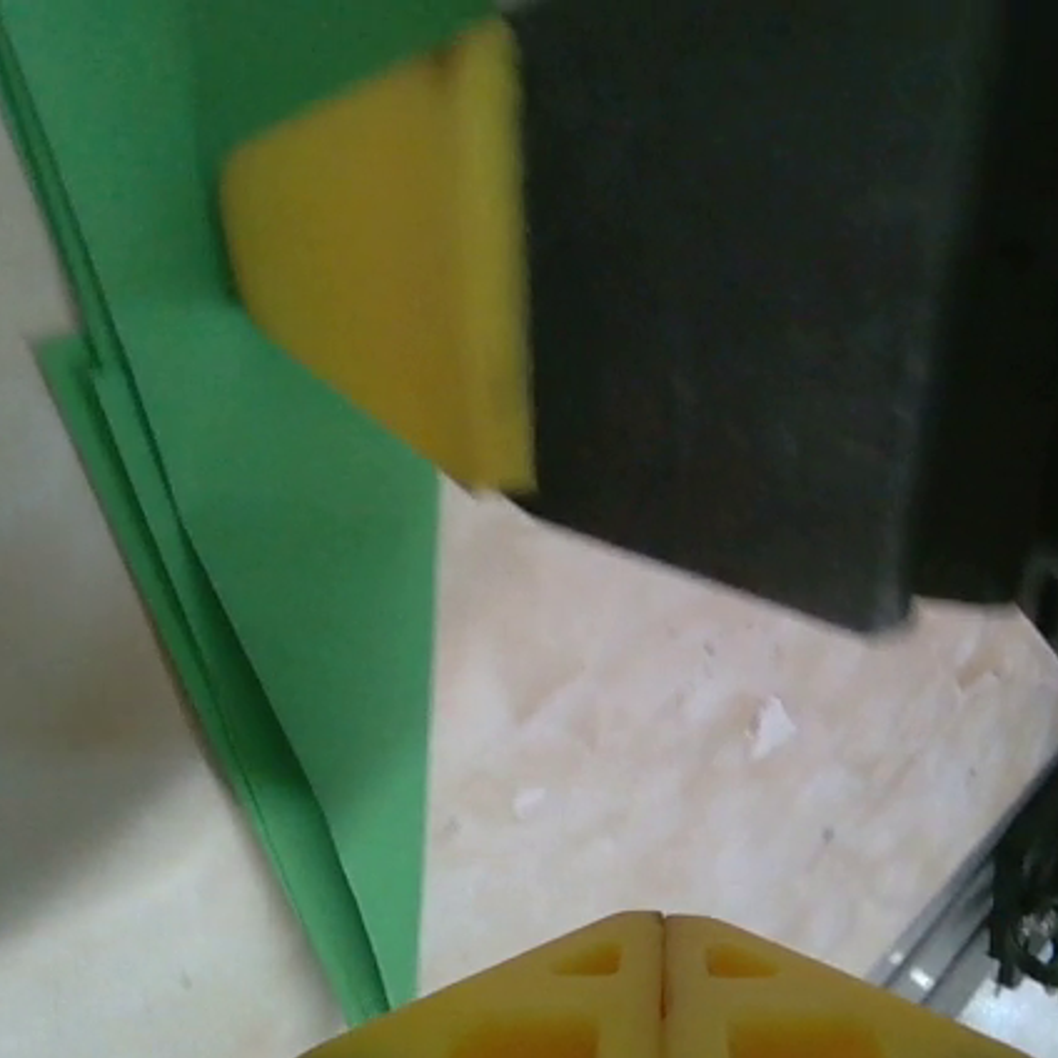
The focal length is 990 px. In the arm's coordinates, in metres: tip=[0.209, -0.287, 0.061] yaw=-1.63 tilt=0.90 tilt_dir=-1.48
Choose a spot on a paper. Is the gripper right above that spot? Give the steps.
Paper: at (275, 522)
Where the gripper would land: (372, 804)
Error right in the image ≈ -0.008 m
Error up in the image ≈ 0.038 m
Image right, in the arm's axes = (cos(yaw), sin(yaw)) = (cos(-1.63), sin(-1.63)) = (-0.059, -0.998)
Image up, in the arm's axes = (-sin(yaw), cos(yaw)) = (0.998, -0.059)
Move = error right × image right + error up × image up = -0.008 × (-0.059, -0.998) + 0.038 × (0.998, -0.059) = (0.038, 0.006) m
Goal = tip + move = (0.209, -0.287) + (0.038, 0.006) = (0.247, -0.281) m
Distance to move = √(0.038² + 0.006²) = 0.038 m
Lined up (within 0.02 m)? 0.038 ≥ 0.02, so no
